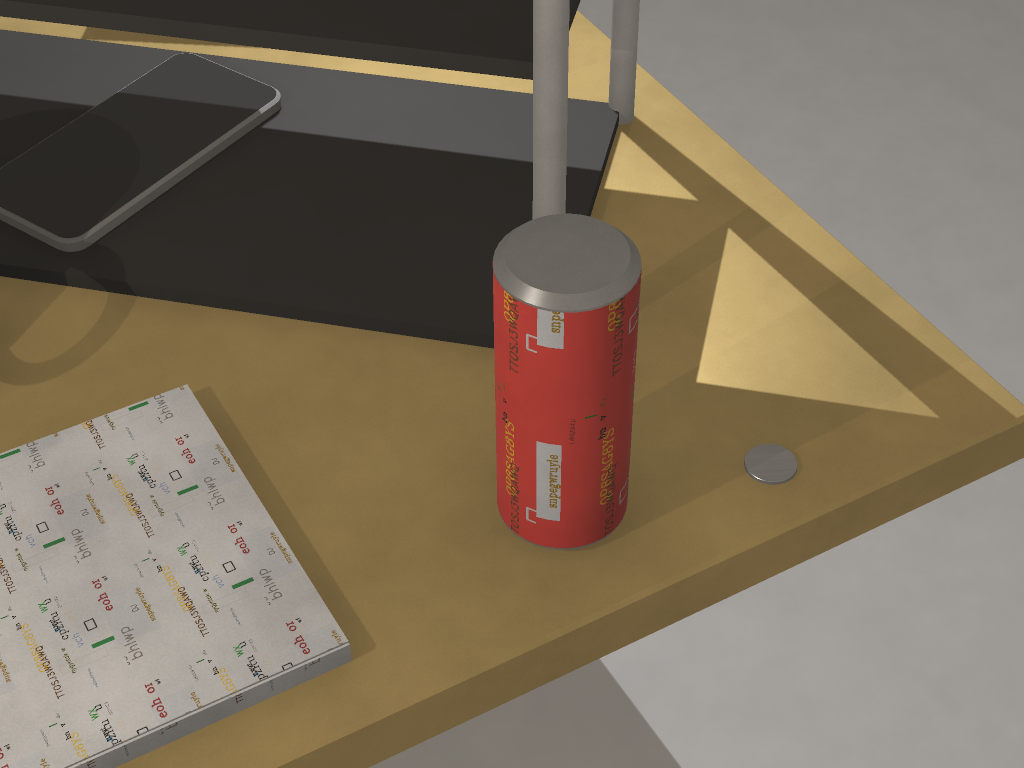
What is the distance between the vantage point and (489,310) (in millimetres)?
764

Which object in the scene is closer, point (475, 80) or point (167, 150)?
point (167, 150)

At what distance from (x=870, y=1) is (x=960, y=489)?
90.5 centimetres

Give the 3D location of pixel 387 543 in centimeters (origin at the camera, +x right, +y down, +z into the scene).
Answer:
(-5.0, 6.4, 67.4)

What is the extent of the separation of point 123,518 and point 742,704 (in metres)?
0.891

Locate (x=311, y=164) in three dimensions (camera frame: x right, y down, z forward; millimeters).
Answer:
(-101, -111, 846)

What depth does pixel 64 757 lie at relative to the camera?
58.9cm

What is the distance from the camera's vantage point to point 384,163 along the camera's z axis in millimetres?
846

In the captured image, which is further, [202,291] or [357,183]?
[357,183]

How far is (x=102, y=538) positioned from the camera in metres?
0.662

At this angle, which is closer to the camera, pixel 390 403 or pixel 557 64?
pixel 557 64

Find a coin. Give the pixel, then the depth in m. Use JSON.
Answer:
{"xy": [770, 464], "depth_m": 0.701}

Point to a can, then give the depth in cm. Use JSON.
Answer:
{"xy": [564, 377], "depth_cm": 60.1}

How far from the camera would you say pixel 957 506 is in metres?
1.621

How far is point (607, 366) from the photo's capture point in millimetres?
603

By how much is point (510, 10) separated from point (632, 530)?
0.215 metres

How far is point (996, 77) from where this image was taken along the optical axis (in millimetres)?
2154

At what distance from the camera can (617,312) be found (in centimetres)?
58.8

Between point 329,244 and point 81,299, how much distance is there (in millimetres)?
118
